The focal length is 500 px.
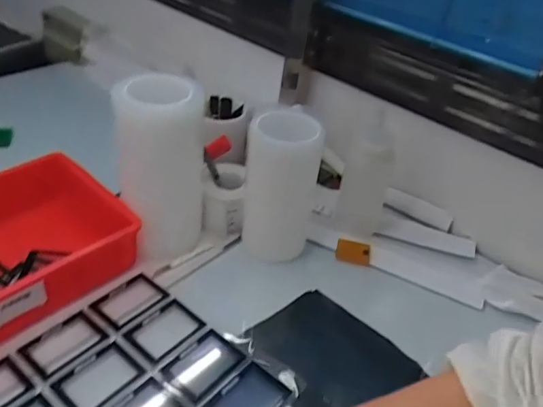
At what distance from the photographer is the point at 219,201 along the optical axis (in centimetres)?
75.3

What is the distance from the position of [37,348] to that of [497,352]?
0.491 m

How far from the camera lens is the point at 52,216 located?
71.8 centimetres

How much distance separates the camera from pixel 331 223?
0.804 metres

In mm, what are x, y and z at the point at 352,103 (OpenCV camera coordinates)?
(145, -179, 896)

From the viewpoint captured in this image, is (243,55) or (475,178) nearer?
(475,178)

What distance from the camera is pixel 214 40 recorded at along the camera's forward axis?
108.8 cm

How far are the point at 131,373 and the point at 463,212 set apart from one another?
1.758 feet

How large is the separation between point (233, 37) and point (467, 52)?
493mm

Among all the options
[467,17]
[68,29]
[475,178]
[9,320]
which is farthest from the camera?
[68,29]

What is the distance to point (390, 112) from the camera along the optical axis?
83.1cm

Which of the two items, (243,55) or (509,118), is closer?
(509,118)

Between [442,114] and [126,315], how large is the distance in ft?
1.771

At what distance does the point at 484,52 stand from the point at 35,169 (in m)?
0.652

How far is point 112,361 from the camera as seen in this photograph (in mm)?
572

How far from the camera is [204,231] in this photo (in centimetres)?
77.1

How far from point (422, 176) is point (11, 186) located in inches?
23.87

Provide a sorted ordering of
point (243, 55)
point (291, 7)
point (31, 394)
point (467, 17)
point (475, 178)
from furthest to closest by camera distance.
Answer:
point (243, 55)
point (291, 7)
point (475, 178)
point (467, 17)
point (31, 394)

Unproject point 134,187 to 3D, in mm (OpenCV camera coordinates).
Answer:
(-191, -22, 694)

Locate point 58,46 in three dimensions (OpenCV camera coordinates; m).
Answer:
(-0.573, -0.422, 1.339)

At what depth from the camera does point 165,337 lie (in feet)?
1.979

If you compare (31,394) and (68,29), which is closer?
(31,394)

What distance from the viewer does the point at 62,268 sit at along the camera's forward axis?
0.601 m
